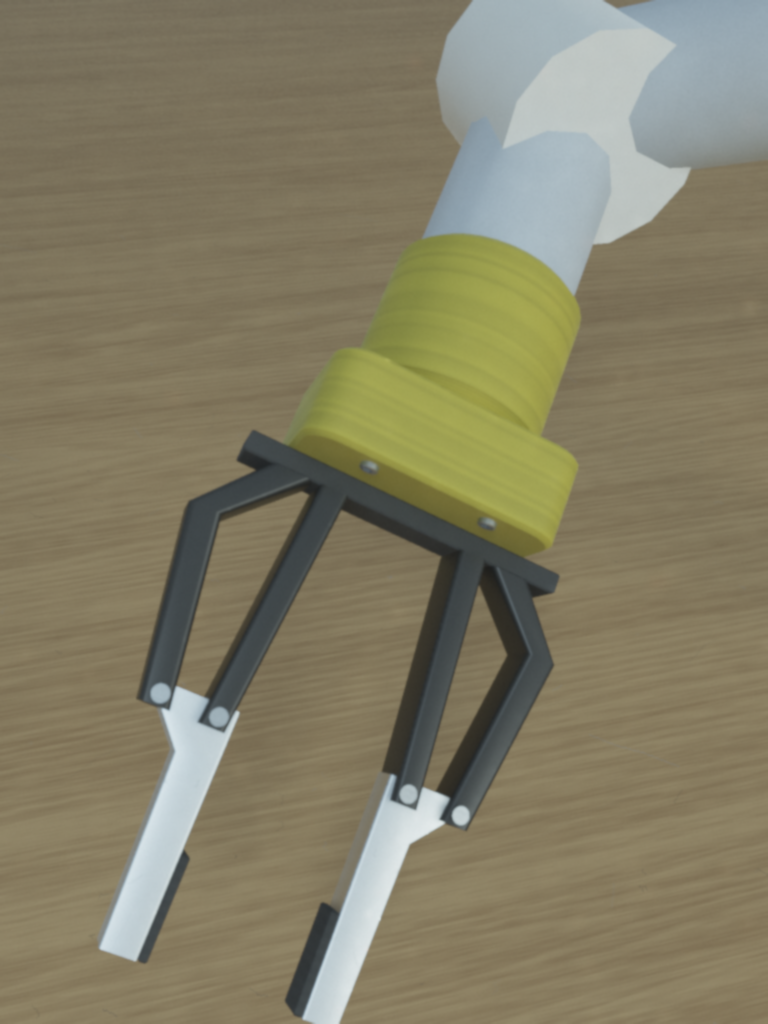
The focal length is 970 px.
Determine whether pixel (403, 815) is positioned farther from the camera than pixel (741, 402).
[A] No [B] Yes
[A]
What is the distance between the camera and pixel (449, 87)?
[A] 12.3 inches [B] 7.9 inches [C] 19.3 inches
[A]
what is distance between pixel (741, 402) and pixel (403, 815)
[A] 30.9 inches [B] 16.9 inches
[B]
whats closer to the camera pixel (37, 344) or pixel (483, 178)
[A] pixel (483, 178) [B] pixel (37, 344)
[A]
What's the distance from my viewpoint to pixel (243, 524)?
[A] 19.6 inches [B] 11.3 inches
[A]
How far from the camera would you say pixel (302, 779) is?
[A] 3.7 inches [B] 7.5 inches [C] 15.0 inches [D] 30.2 inches
[C]
How far apart, point to point, are pixel (449, 87) and pixel (483, 178)?
[A] 1.5 inches [B] 1.0 inches [C] 2.4 inches
[C]
